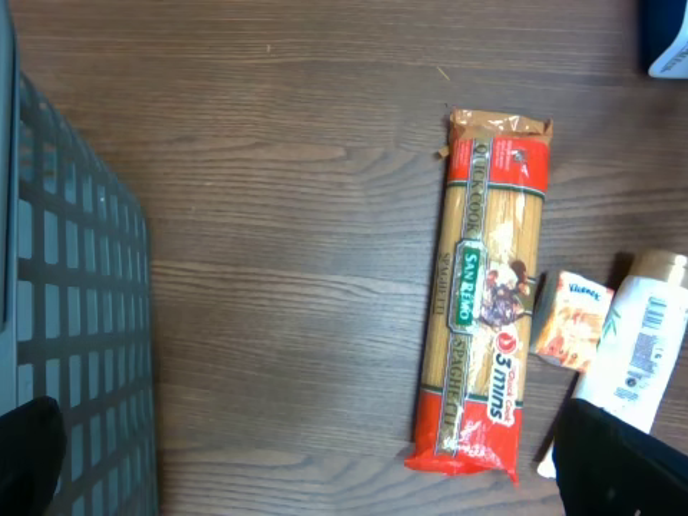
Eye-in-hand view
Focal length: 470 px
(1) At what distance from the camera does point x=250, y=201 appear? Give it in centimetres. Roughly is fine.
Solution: 44 centimetres.
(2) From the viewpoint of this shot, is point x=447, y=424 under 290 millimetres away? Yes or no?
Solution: No.
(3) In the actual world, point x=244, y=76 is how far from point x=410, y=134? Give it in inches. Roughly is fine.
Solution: 7 inches.
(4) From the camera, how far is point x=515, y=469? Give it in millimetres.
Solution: 390 millimetres.
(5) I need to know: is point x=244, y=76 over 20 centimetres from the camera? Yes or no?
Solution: Yes.
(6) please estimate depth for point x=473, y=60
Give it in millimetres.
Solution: 463 millimetres.
